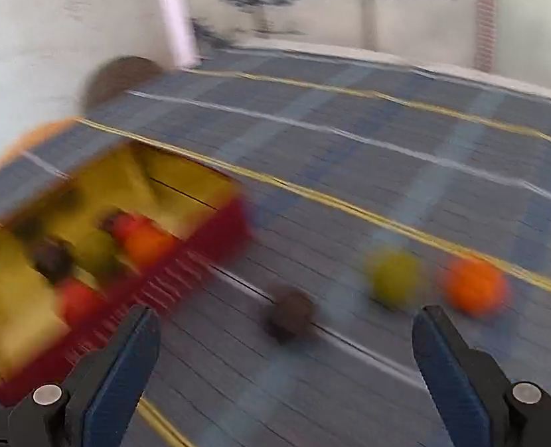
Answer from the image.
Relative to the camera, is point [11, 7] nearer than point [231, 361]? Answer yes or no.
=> No.
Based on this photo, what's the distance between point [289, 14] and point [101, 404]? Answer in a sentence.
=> I get 1514mm.
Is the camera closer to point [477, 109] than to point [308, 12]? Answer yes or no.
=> Yes.
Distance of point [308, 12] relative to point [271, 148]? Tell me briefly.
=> Straight line: 1092mm.
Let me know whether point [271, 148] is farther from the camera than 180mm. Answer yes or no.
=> Yes.
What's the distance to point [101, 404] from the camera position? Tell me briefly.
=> About 72mm from the camera.
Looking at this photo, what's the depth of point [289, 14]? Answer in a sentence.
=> That's 1356mm.
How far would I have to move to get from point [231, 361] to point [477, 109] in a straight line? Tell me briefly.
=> Just about 409mm.
